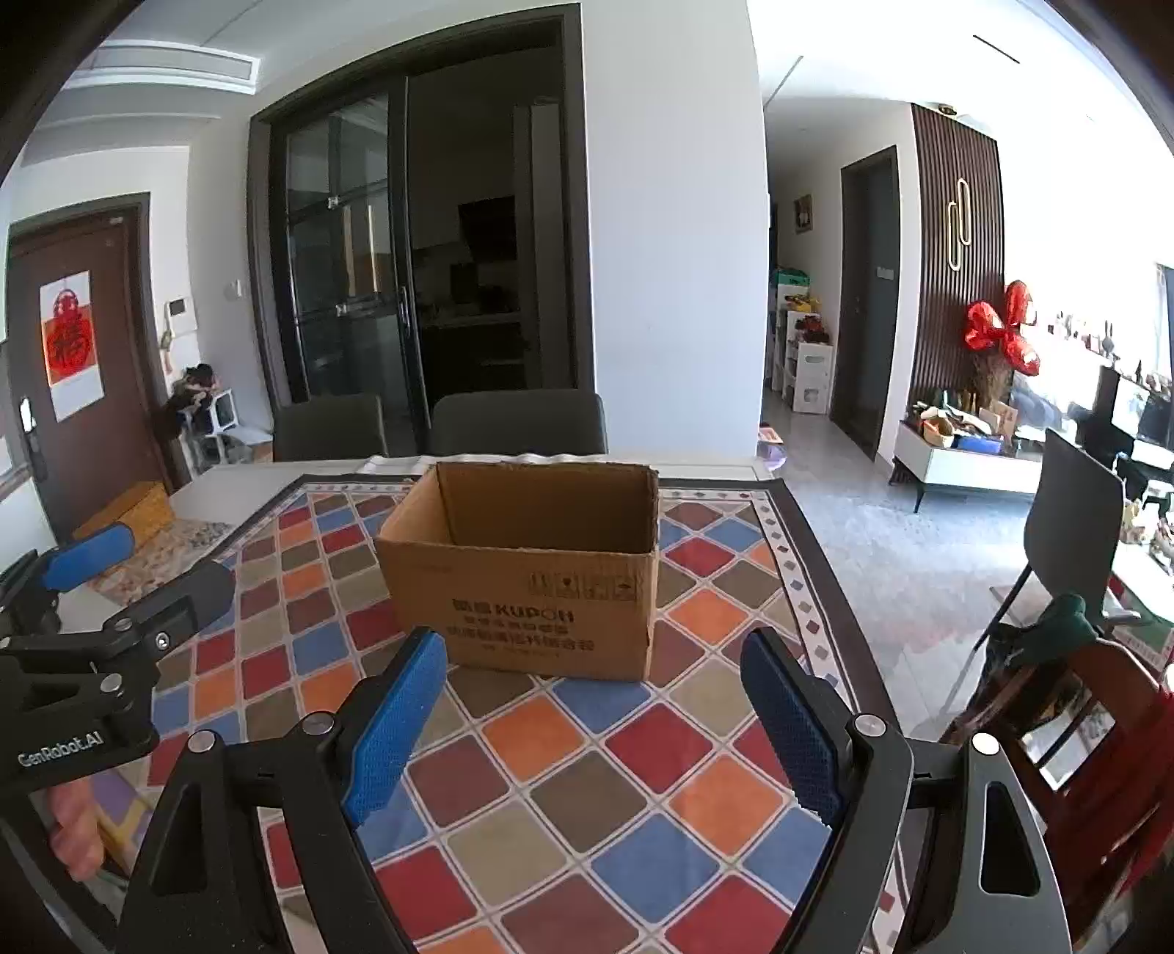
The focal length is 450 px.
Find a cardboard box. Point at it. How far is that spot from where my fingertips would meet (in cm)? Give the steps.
Where the fingertips would meet: pixel (596, 630), depth: about 12.9 cm
Cardboard box: pixel (527, 564), depth: about 32.8 cm
Forward = object depth - fingertip depth = 32.8 - 12.9 = 19.9 cm
Right of the fingertips: about -4.9 cm
Down from the fingertips: about 0.7 cm
Distance = sqrt(forward^2 + right^2 + down^2) = sqrt(19.9^2 + (-4.9)^2 + 0.7^2) = 20.5 cm
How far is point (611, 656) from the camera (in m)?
0.371
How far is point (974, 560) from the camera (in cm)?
158.0
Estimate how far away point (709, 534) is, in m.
0.603
